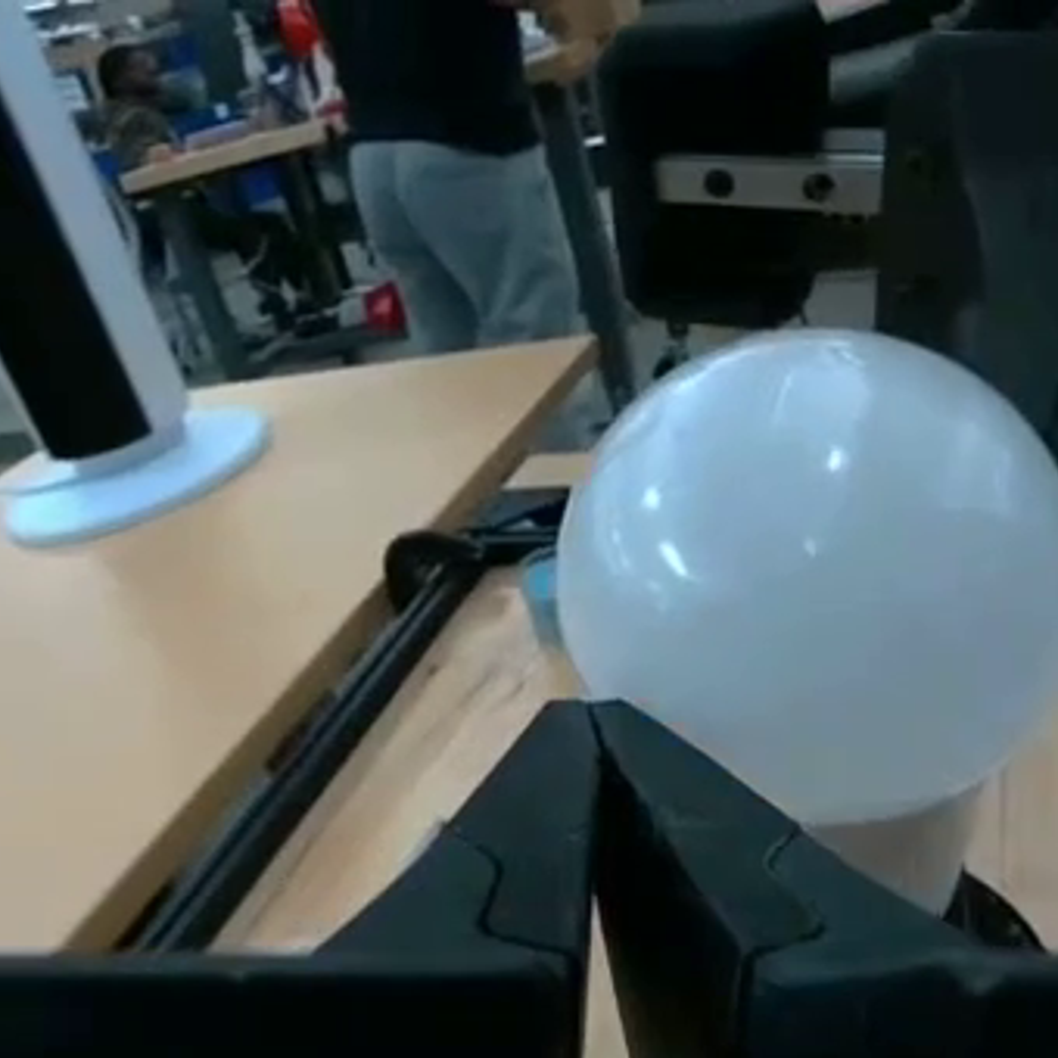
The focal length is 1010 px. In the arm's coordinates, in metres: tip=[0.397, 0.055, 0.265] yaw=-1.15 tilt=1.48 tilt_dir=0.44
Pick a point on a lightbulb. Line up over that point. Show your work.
Lightbulb: at (829, 580)
Where the gripper would land: below the image
Error right in the image ≈ 0.029 m
Error up in the image ≈ 0.008 m
Image right, in the arm's axes = (cos(yaw), sin(yaw)) = (cos(-1.15), sin(-1.15)) = (0.408, -0.913)
Image up, in the arm's axes = (-sin(yaw), cos(yaw)) = (0.913, 0.408)
Move = error right * image right + error up * image up = 0.029 * (0.408, -0.913) + 0.008 * (0.913, 0.408) = (0.019, -0.023) m
Goal = tip + move = (0.397, 0.055) + (0.019, -0.023) = (0.416, 0.032) m
Length of the move = sqrt(0.019^2 + (-0.023)^2) = 0.030 m
Lined up to begin with (within 0.02 m)? 0.030 >= 0.02, so no
